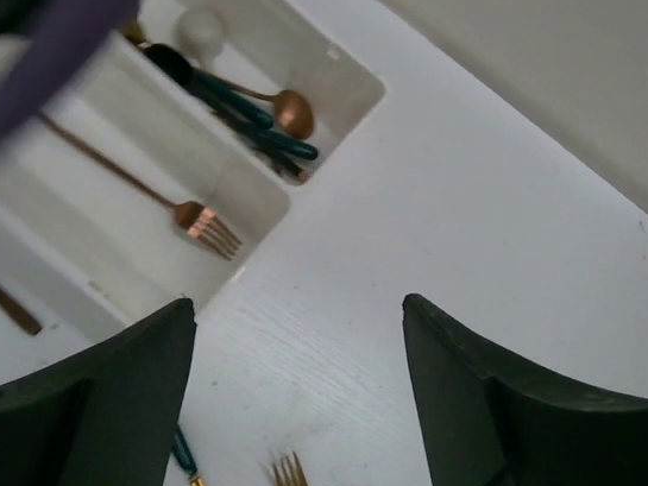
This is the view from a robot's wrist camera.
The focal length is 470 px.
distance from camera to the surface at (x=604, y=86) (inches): 20.0
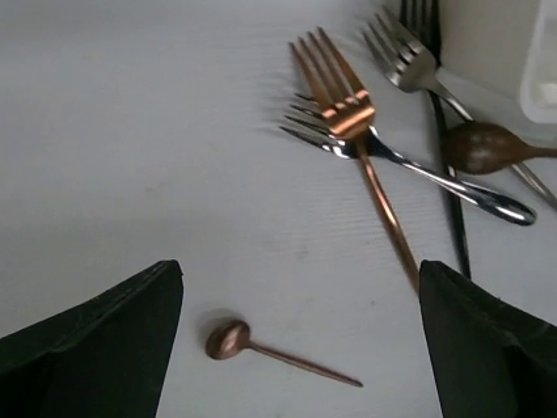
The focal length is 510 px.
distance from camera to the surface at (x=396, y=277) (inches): 13.1
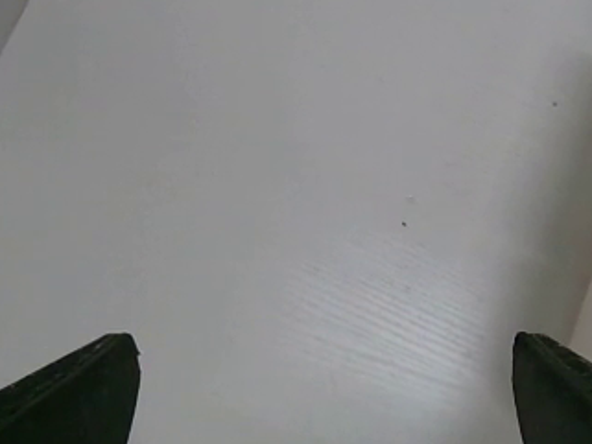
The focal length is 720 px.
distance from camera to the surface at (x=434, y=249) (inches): 17.1
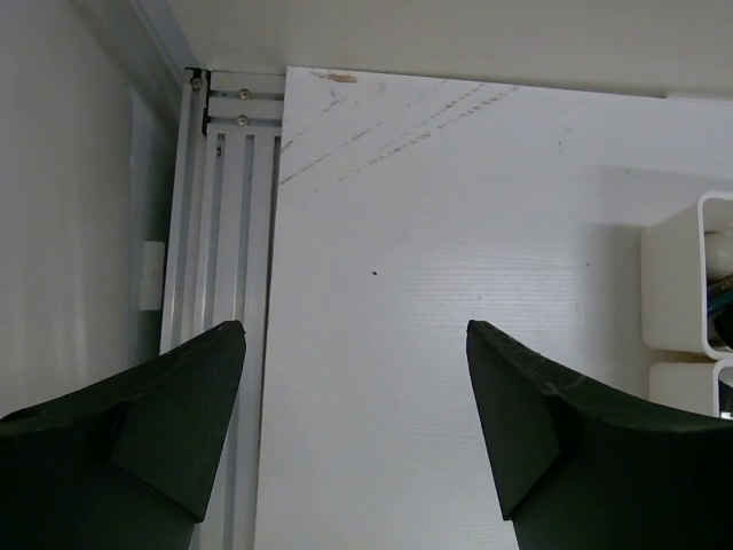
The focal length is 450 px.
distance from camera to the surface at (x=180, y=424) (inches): 4.0
